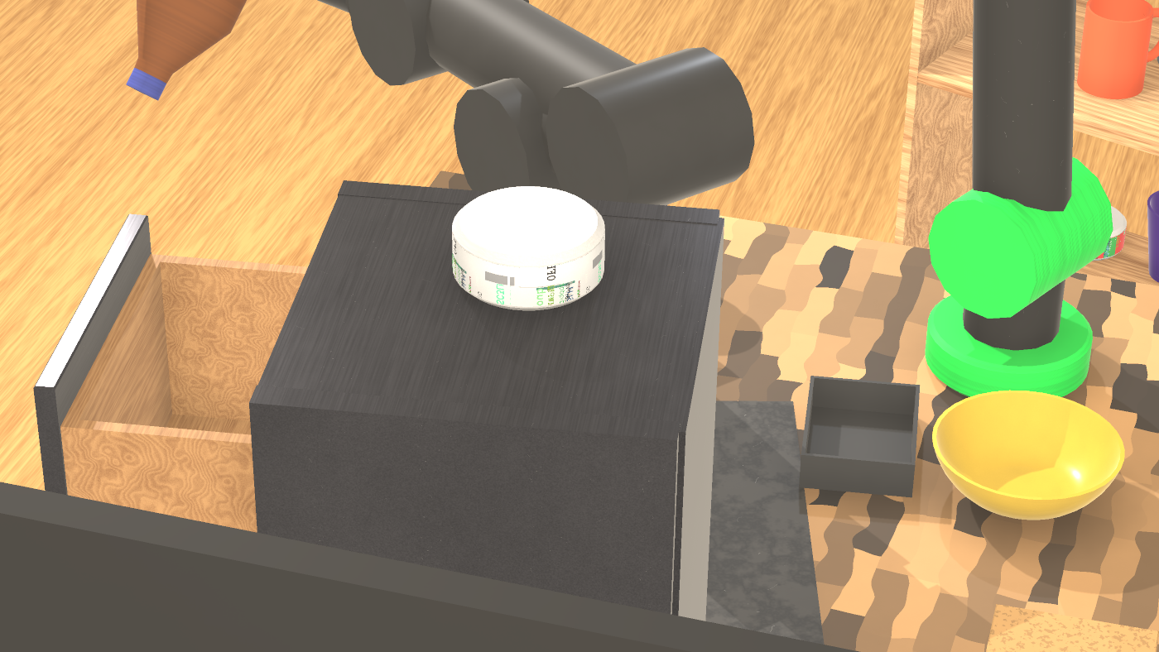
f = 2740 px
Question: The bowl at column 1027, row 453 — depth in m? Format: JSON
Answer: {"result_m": 1.96}

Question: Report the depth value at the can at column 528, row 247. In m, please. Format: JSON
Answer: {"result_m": 1.49}

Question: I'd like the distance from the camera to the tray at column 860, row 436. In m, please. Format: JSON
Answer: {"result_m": 1.98}

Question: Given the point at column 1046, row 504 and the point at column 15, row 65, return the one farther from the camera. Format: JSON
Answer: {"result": "point at column 15, row 65"}

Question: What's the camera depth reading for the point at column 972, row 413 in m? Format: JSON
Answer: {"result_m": 1.96}

